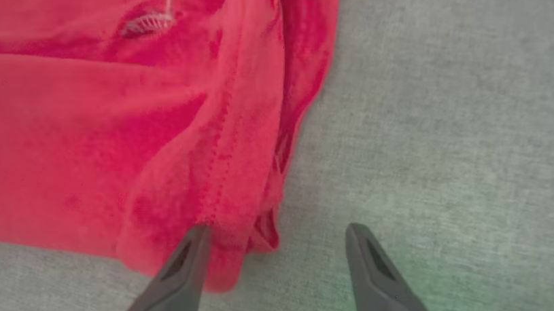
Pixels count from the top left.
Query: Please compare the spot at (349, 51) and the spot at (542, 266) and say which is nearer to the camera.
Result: spot at (542, 266)
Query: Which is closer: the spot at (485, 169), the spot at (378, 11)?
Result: spot at (485, 169)
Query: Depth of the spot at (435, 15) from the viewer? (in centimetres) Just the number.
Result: 13.9
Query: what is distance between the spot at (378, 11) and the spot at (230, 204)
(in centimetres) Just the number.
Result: 10.1
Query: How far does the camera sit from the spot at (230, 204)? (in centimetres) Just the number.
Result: 10.7
